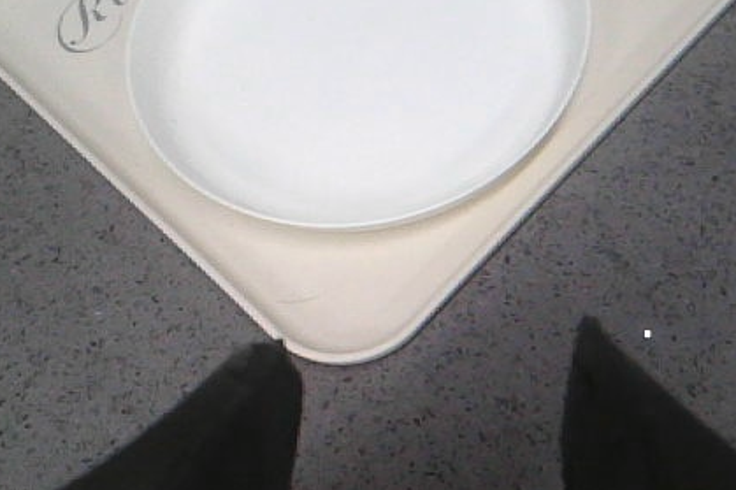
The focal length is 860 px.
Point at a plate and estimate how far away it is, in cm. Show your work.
Position in the image: (357, 44)
Endpoints: (129, 43), (587, 43)
Apparent span = 587 - 129 = 458 px
Physical span: about 18.4 cm
Distance from the camera = focal length * physical span / apparent span = 860 * 18.4 / 458 = 34.6 cm
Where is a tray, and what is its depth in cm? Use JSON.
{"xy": [46, 7], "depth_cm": 38.7}
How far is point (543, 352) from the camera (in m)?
0.29
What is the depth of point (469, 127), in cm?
33.3
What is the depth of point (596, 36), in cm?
35.1
